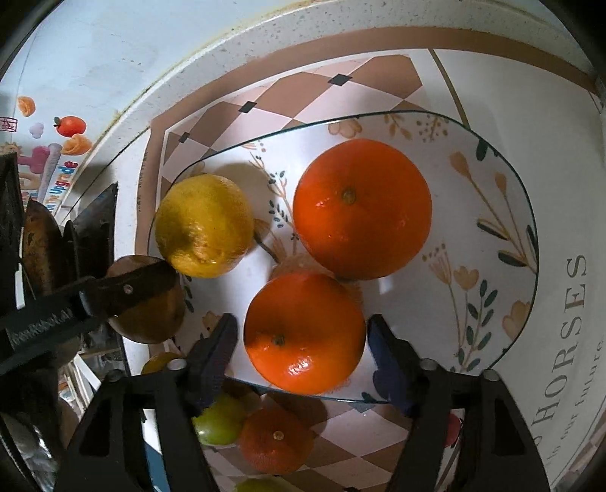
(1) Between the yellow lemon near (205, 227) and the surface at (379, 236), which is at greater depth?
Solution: the yellow lemon near (205, 227)
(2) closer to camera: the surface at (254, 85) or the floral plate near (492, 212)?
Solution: the floral plate near (492, 212)
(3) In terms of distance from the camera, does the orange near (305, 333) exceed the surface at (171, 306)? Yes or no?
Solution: no
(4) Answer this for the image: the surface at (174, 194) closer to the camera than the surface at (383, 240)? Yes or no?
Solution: no
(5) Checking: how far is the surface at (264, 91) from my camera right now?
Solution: about 168 millimeters
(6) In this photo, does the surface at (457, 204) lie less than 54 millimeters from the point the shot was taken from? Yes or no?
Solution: no
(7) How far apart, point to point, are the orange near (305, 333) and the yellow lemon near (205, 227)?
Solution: about 71 millimeters
